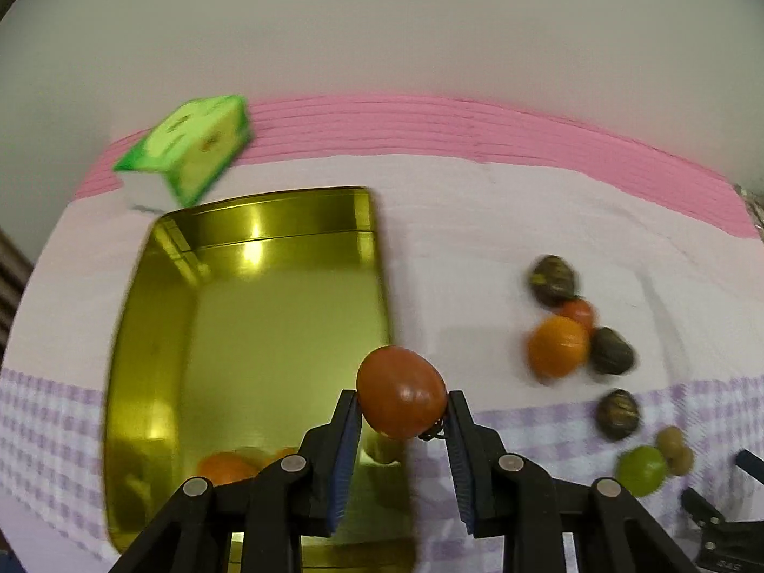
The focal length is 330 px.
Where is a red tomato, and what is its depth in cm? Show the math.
Position in the image: (401, 391)
Edges: (364, 359), (432, 427)
Size in the image = √((432 − 364)² + (427 − 359)²) = 96 px
Real size ≈ 3.5 cm
Distance = focal length × real size ÷ size in the image = 330 × 3.5 ÷ 96 = 12.0 cm
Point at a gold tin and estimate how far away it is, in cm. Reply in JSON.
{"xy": [135, 326], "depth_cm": 16.9}
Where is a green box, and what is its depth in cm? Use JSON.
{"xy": [189, 151], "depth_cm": 22.6}
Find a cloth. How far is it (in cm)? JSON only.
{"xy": [459, 251], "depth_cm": 25.7}
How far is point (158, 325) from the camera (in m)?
0.198
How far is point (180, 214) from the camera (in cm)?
20.1
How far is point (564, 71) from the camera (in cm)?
32.4
